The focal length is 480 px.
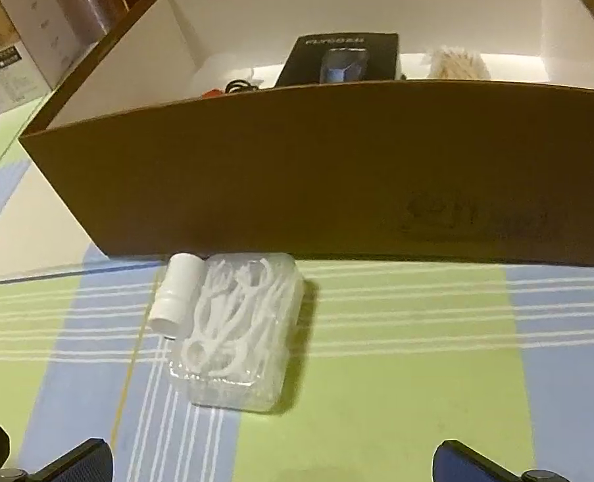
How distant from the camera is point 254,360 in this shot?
0.241 meters

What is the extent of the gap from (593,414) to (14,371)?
363 mm

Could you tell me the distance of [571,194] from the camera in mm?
220

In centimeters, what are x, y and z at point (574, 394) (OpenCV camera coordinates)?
(14.0, 7.1, 21.0)

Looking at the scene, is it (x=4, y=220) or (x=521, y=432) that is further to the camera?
(x=4, y=220)

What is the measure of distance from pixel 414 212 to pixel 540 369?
0.345ft

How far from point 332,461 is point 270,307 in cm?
8.7

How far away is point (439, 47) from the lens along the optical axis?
42.0 cm

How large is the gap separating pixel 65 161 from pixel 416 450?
25.0 centimetres

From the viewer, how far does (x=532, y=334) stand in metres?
0.238

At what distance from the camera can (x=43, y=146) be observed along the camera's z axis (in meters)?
0.260

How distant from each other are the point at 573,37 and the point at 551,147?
0.514 ft

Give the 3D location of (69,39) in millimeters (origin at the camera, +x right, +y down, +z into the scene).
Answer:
(-329, -315, 640)

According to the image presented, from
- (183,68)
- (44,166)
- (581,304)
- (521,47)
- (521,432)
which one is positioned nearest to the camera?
(521,432)

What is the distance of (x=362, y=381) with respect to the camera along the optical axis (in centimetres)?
24.3

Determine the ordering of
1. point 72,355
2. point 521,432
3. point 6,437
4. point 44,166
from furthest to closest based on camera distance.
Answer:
point 72,355 > point 44,166 > point 521,432 > point 6,437

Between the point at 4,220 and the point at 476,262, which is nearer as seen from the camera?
the point at 476,262

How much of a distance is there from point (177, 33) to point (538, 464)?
0.455 m

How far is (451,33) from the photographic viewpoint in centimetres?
40.5

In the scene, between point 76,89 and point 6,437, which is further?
point 76,89

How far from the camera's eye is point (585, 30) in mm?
259

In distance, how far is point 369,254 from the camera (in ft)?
0.950

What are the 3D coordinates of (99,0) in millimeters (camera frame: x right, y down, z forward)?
(-595, -783, 1333)
